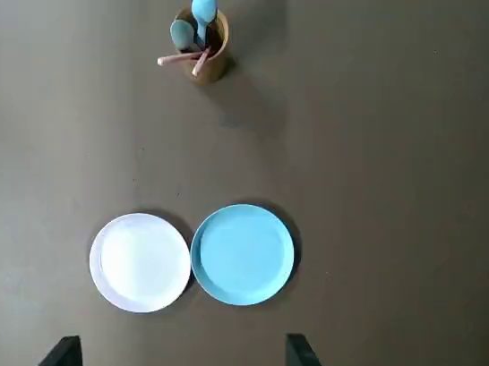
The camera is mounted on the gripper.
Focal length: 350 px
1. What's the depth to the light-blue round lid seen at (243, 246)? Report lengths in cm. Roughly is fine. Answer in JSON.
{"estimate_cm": 63}
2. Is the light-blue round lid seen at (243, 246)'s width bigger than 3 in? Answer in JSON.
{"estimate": true}
